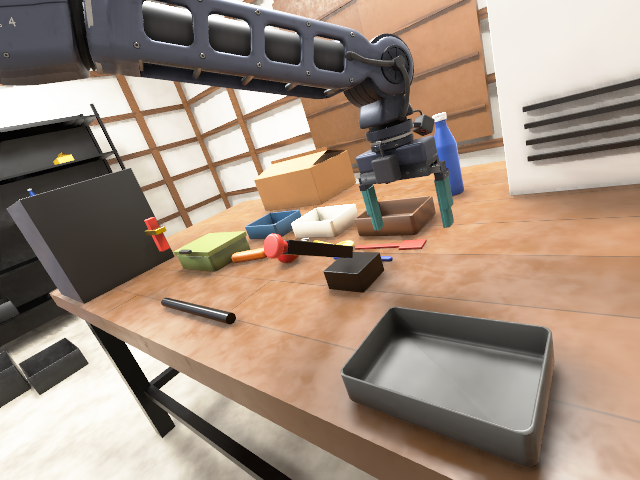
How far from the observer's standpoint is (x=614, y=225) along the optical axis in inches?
20.84

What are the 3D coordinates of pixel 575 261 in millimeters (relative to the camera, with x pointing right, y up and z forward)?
(369, -31, 474)

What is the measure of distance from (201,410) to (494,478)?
5.574ft

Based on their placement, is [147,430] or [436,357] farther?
[147,430]

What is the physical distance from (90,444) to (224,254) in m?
1.505

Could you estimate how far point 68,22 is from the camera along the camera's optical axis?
0.914ft

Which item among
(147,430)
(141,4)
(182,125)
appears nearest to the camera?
(141,4)

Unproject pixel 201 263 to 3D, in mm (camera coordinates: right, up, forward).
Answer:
(-344, -68, 955)

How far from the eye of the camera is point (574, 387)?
302 mm

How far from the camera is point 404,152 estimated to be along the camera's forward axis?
0.461m

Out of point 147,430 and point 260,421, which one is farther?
point 147,430

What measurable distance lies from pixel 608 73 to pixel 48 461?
8.412 feet

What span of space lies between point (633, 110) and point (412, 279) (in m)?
0.510

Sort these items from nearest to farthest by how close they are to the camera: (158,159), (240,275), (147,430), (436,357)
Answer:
(436,357)
(240,275)
(147,430)
(158,159)

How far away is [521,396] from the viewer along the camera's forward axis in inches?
12.08

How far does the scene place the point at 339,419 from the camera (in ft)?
1.143

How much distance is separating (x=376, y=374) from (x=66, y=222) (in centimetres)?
106.4

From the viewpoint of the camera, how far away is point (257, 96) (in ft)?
13.622

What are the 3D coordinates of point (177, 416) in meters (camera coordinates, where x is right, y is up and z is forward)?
(-0.552, -0.683, 1.272)

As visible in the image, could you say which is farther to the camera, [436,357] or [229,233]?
[229,233]

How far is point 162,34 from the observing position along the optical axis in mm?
322

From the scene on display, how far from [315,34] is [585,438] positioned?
1.522 feet

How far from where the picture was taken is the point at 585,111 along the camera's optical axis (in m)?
0.624
